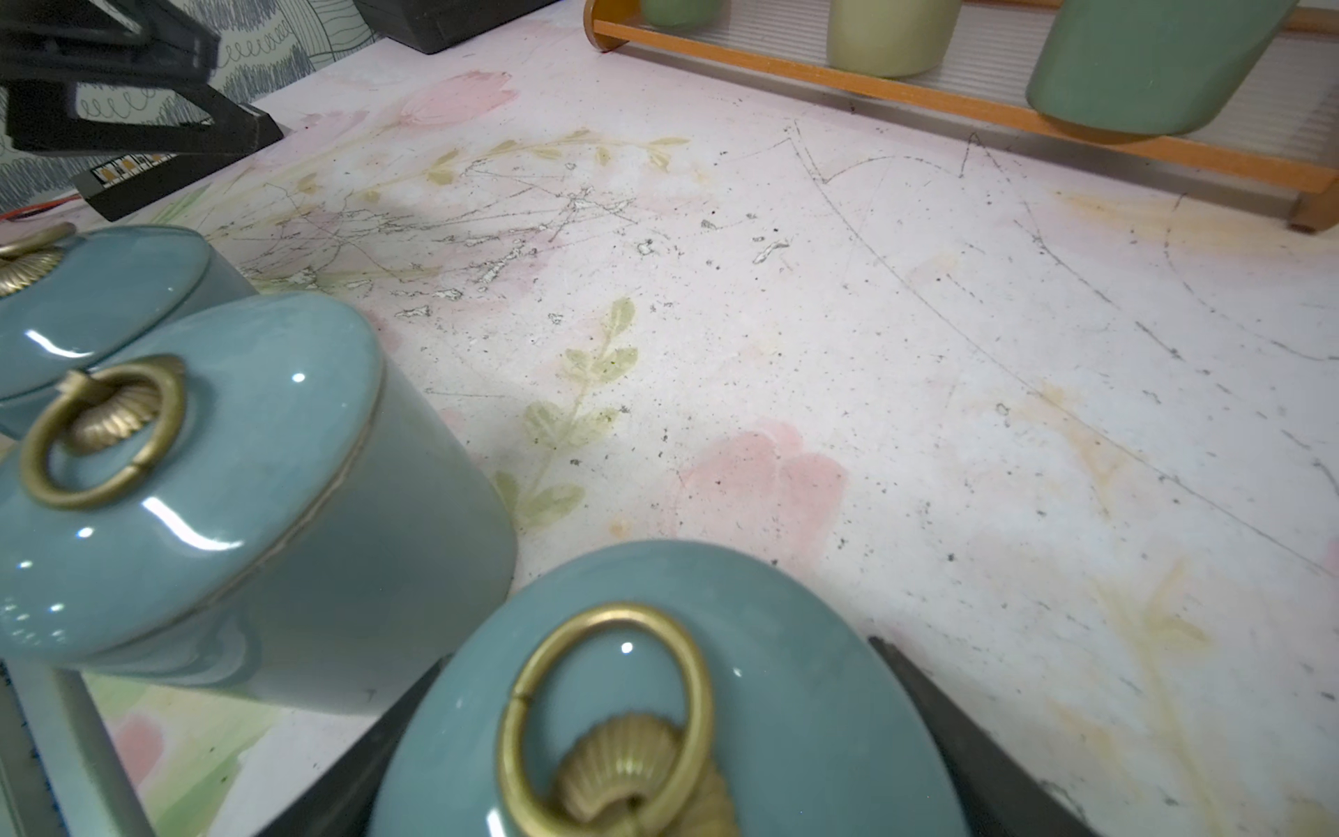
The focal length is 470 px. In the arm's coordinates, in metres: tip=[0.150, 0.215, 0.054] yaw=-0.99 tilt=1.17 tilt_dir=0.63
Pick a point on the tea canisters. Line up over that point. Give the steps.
Tea canisters: at (276, 506)
Where the gripper would land: (665, 676)
Offset right in the picture ≈ -0.064 m
Offset up in the picture ≈ 0.018 m
Picture right, in the arm's axes = (cos(yaw), sin(yaw)) = (cos(-0.99), sin(-0.99)) = (0.549, -0.836)
Picture up, in the arm's axes = (-sin(yaw), cos(yaw)) = (0.836, 0.549)
Move = offset right * picture right + offset up * picture up = -0.064 * (0.549, -0.836) + 0.018 * (0.836, 0.549) = (-0.020, 0.063) m
Goal = tip + move = (0.150, 0.215) + (-0.020, 0.063) = (0.130, 0.278) m
Distance to move = sqrt((-0.020)^2 + 0.063^2) = 0.066 m
Lined up before the move (within 0.02 m)? 0.066 >= 0.02, so no
